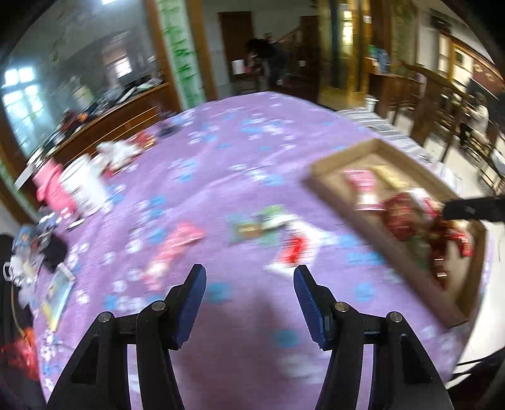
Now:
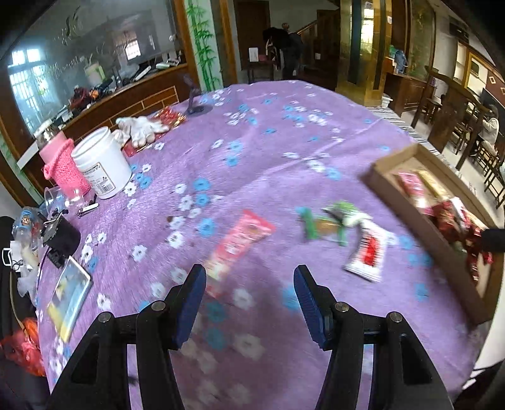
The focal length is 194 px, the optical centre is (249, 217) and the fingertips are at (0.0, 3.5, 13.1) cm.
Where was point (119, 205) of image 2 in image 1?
[98, 220]
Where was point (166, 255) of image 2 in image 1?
[126, 259]
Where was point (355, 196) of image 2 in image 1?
[292, 200]
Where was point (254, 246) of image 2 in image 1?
[187, 250]
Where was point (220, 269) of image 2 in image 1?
[157, 270]
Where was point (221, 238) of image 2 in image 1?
[162, 244]
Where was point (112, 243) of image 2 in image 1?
[91, 251]
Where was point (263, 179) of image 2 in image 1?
[205, 192]
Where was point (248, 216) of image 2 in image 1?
[184, 225]
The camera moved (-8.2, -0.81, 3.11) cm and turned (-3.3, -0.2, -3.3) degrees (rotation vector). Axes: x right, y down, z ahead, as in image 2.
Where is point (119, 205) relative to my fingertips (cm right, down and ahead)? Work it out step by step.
Same point in image 1: (98, 220)
Lens distortion: too large to triangulate
Estimated depth: about 26.1 cm
Right of the camera: about -21.0 cm
Down from the camera: about -2.0 cm
Offset = (right, down, depth) - fingertips = (-21.0, -2.0, 26.1) - (0.0, 3.5, 13.1) = (-21.0, -5.5, 13.0) cm
Between the fingers? no
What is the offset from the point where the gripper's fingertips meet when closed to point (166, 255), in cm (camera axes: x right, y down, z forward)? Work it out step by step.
Same point in image 1: (126, 259)
Lens distortion: too large to triangulate
Estimated depth: about 20.7 cm
Right of the camera: about -9.6 cm
Down from the camera: about 4.4 cm
Offset = (right, down, depth) - fingertips = (-9.6, 4.4, 20.7) - (0.0, 3.5, 13.1) = (-9.6, 0.9, 7.6) cm
Between the fingers? no
